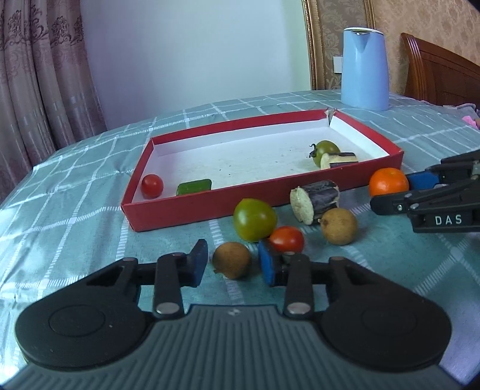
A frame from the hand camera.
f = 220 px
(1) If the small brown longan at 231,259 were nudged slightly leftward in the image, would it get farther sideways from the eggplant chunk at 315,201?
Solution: yes
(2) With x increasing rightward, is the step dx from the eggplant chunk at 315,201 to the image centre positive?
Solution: no
